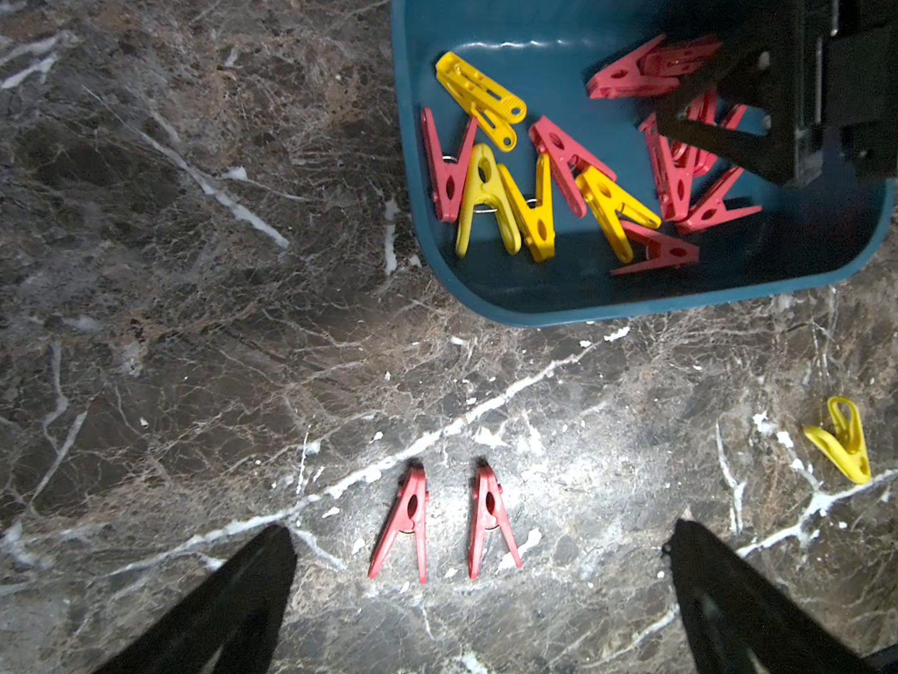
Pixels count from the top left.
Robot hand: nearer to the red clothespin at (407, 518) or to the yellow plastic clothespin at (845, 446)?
the red clothespin
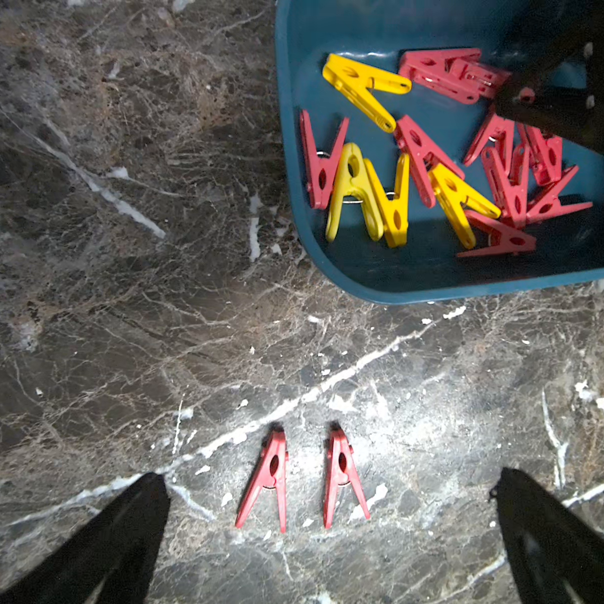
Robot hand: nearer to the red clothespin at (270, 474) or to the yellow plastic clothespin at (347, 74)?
the red clothespin
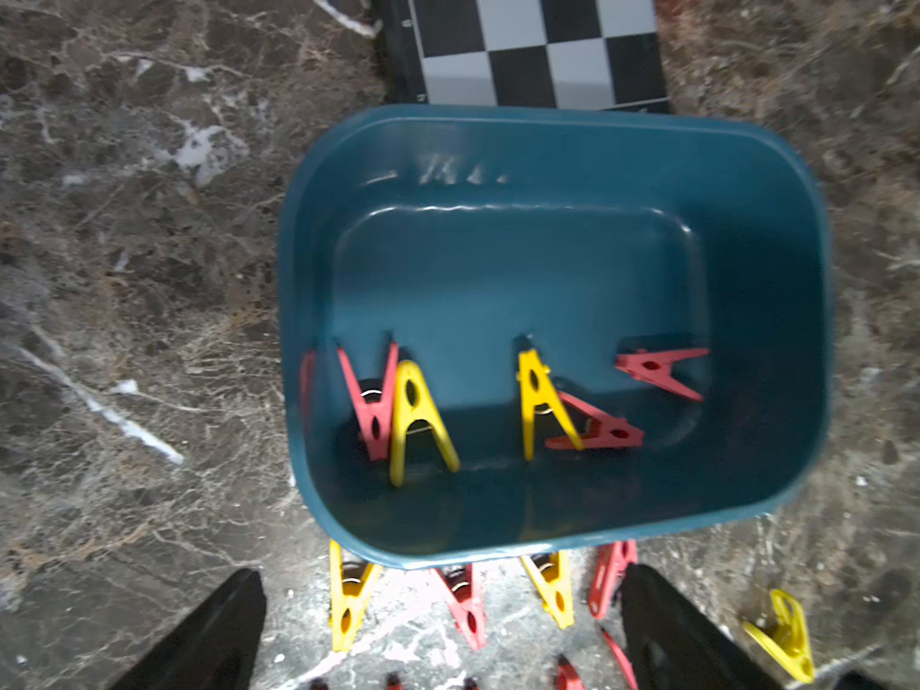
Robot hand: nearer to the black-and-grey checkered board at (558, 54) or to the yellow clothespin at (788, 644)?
the black-and-grey checkered board
